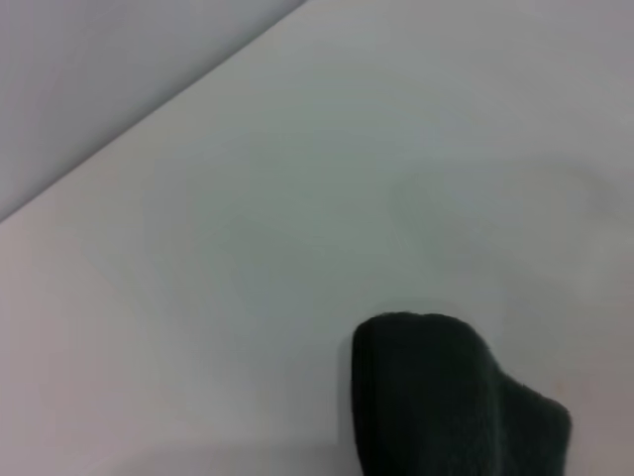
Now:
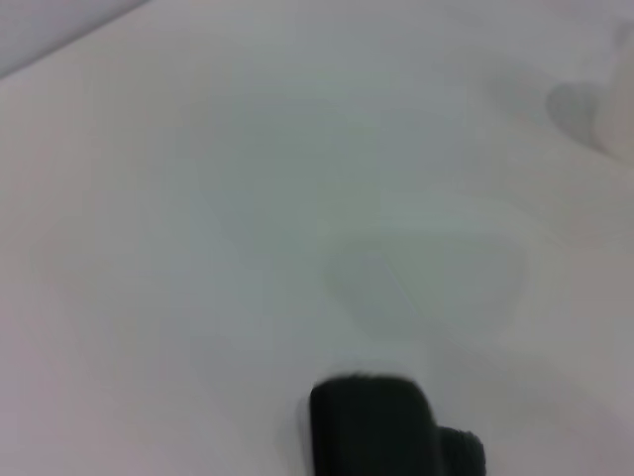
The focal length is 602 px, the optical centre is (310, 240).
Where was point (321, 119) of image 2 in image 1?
[383, 273]
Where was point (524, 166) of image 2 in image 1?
out of view
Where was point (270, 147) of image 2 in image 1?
[311, 331]
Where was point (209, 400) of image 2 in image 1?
out of view
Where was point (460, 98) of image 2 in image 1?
[587, 221]
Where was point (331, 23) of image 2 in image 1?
[394, 98]
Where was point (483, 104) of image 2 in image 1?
[624, 230]
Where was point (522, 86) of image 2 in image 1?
out of view
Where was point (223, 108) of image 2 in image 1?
[244, 262]
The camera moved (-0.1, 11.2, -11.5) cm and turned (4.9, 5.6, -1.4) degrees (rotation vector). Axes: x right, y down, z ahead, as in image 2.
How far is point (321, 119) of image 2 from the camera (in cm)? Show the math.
Match in image 1: (383, 273)
Lens distortion: small
Without the rotation = (383, 273) rotated by (-4.9, -5.6, 1.4) degrees = (323, 326)
Parallax in y = 326 - 119 = 207 px
Pixels from centre = 326 - 240 = 86 px
Depth = (focal length * move down - pixels from centre * move ahead) / parallax = (602 * 11.2 - 86 * (-11.5)) / 207 = (6742.4 - (-989)) / 207 = 7731.4 / 207 = 37.3 cm
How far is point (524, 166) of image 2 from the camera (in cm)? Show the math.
Match in image 1: out of view, so can't triangulate
Depth by eye ~ 36.4 cm
